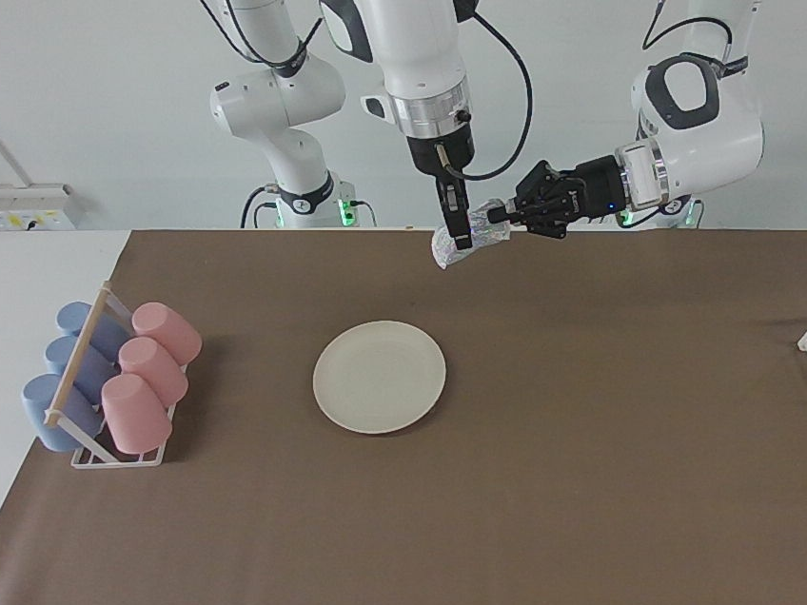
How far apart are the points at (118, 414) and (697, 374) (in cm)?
92.0
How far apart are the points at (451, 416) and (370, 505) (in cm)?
19.6
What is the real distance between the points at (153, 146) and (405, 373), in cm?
130.9
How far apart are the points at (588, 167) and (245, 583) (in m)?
0.738
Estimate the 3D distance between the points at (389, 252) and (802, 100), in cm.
136.2
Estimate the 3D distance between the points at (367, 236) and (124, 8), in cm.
90.9
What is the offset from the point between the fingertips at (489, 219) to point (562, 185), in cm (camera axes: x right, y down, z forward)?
9.3, -3.3, -4.4
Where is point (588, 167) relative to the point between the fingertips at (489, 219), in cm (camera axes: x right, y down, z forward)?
12.6, -5.5, -4.8
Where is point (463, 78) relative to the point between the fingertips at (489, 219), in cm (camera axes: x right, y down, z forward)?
-2.7, -10.9, -18.0
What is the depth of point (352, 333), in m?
1.059
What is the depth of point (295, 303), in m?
1.120
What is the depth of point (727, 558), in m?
0.857
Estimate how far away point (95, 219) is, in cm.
197.0
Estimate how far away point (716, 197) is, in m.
2.035
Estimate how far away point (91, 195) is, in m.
1.895
